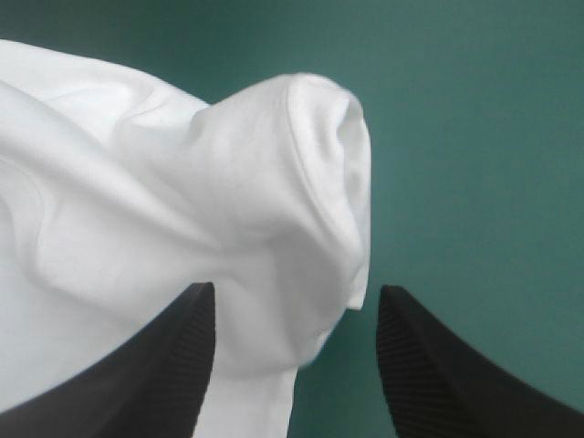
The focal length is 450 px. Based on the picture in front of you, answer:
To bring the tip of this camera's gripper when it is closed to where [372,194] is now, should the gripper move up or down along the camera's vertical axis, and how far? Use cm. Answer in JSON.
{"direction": "up", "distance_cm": 3.4}

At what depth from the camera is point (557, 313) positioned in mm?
230

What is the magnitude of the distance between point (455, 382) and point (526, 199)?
0.647 ft

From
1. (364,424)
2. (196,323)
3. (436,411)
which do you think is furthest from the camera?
(364,424)

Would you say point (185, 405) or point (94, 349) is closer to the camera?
point (185, 405)

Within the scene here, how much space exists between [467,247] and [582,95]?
110 millimetres

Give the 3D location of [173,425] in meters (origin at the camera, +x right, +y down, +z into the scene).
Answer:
(-0.023, 0.044, 0.087)

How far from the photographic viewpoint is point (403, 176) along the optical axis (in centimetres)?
24.8

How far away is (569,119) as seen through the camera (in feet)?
0.826

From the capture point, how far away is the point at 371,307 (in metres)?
0.236

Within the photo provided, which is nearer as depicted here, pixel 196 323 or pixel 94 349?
pixel 196 323

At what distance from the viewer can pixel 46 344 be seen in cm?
22.8

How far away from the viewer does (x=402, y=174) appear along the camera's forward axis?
0.249 metres

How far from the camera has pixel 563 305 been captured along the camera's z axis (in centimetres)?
23.1

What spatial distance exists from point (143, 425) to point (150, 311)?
16.6 centimetres

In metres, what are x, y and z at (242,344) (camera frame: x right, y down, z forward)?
(-0.024, 0.071, 0.220)

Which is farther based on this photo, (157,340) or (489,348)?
(489,348)

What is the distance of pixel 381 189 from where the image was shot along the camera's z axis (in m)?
0.247

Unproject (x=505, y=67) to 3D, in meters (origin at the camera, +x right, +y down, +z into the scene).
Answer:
(0.122, -0.075, 0.260)

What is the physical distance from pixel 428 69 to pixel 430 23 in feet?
0.097

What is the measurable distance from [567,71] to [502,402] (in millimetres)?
248

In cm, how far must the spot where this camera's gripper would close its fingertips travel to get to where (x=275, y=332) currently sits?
10.4

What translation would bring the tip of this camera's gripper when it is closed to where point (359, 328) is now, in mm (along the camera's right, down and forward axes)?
(34, 35, 112)

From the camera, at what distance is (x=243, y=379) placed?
0.744 ft

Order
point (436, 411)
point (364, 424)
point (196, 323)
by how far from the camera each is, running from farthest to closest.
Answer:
point (364, 424), point (196, 323), point (436, 411)

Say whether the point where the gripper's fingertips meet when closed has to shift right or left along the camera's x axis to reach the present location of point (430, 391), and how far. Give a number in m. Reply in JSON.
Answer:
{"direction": "right", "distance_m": 0.024}

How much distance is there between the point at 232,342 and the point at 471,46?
0.211m
